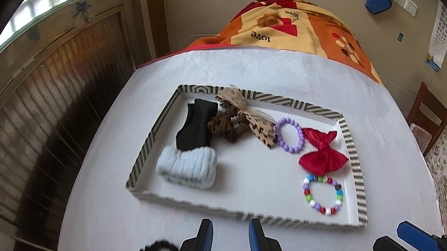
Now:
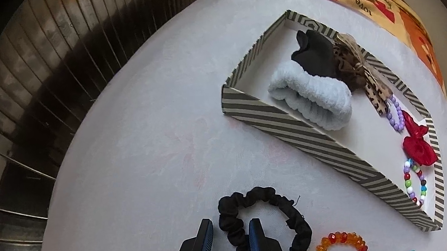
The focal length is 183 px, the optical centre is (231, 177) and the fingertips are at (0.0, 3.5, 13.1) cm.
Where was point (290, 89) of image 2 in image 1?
[167, 172]
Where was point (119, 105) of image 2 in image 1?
[82, 201]
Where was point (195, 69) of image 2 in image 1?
[118, 170]
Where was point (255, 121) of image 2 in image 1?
[151, 201]
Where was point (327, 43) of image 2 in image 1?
[205, 109]
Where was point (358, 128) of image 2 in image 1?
[237, 173]
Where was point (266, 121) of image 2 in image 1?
[155, 200]
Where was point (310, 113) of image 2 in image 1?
[186, 183]
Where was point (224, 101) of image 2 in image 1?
[132, 193]
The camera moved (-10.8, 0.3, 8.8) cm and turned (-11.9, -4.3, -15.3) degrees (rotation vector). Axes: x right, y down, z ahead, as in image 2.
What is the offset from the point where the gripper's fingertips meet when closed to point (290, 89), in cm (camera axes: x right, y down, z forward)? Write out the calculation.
Match in image 1: (167, 172)
Lens distortion: too large to triangulate
Estimated depth ≈ 14.0 cm
Right of the camera ≈ 5.1 cm
Down from the camera ≈ -7.7 cm
From the fingertips = (right, down, depth) - fingertips = (5.1, -7.7, 14.0) - (0.0, 3.5, 13.1) = (5.1, -11.2, 0.9) cm
Would closing now pinch that exact spot? no
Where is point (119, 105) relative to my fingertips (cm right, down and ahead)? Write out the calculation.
Match in image 1: (82, 201)
Lens distortion: too large to triangulate
Estimated depth ≈ 15.2 cm
Right of the camera ≈ -11.5 cm
Down from the camera ≈ -7.4 cm
From the fingertips = (right, down, depth) - fingertips = (-11.5, -7.4, 15.2) - (0.0, 3.5, 13.1) = (-11.5, -10.9, 2.1) cm
Would closing now pinch that exact spot? no
